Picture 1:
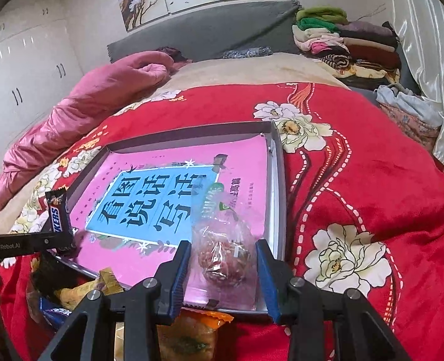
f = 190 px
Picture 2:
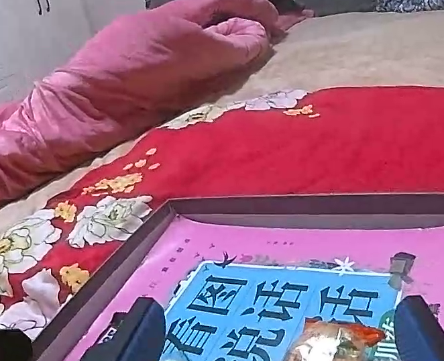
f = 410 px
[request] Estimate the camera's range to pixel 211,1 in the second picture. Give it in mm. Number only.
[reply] 1213
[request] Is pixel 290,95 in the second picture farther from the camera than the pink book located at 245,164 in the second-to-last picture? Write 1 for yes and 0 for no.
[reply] 1
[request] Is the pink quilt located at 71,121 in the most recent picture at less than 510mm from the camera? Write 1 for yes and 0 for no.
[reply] 0
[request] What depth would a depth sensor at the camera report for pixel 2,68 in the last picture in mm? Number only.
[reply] 2328
